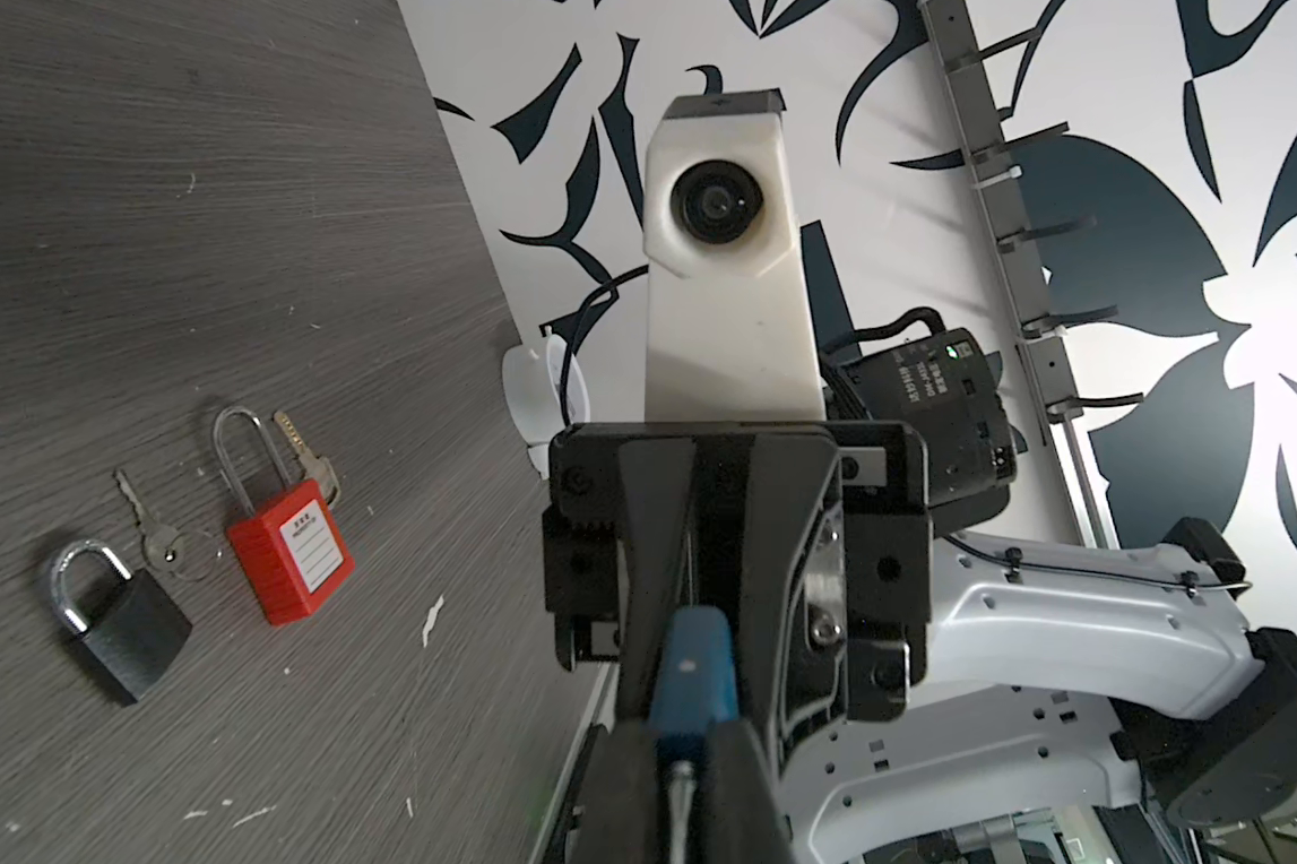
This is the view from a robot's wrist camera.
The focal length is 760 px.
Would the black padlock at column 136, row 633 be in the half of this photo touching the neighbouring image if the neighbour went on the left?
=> Yes
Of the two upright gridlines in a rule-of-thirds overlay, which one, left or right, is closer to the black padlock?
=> Left
